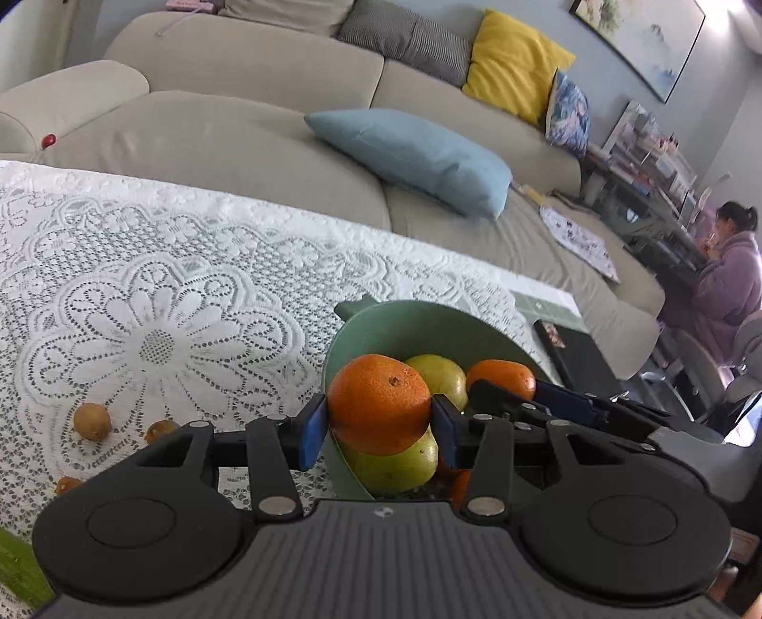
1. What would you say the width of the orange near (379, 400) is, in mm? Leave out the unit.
41
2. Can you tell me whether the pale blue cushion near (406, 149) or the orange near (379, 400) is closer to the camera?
orange
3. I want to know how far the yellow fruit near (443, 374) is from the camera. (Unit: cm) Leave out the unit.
25.5
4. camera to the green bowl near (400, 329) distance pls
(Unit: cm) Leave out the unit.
27.2
